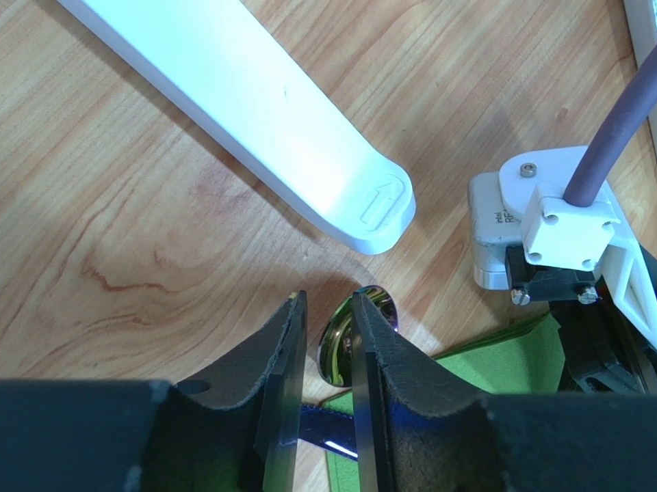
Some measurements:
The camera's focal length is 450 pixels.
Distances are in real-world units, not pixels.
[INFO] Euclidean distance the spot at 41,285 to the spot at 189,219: 4 centimeters.
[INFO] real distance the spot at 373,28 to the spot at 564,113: 11 centimeters.
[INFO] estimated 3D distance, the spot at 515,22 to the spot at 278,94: 12 centimeters.
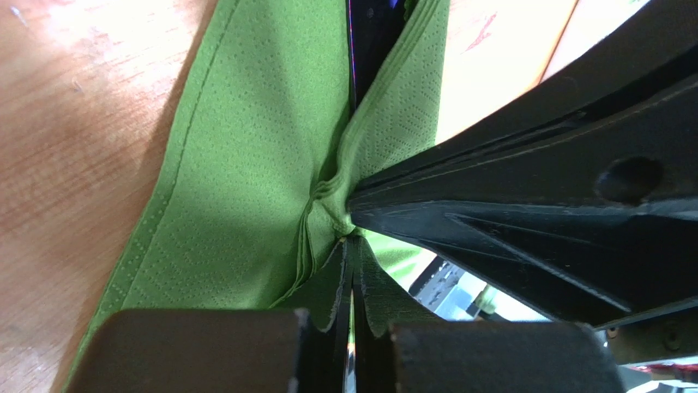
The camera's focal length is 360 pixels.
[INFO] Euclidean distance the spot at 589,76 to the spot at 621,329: 7 centimeters.
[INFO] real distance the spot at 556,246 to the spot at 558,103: 4 centimeters.
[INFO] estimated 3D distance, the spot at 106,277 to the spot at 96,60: 5 centimeters.
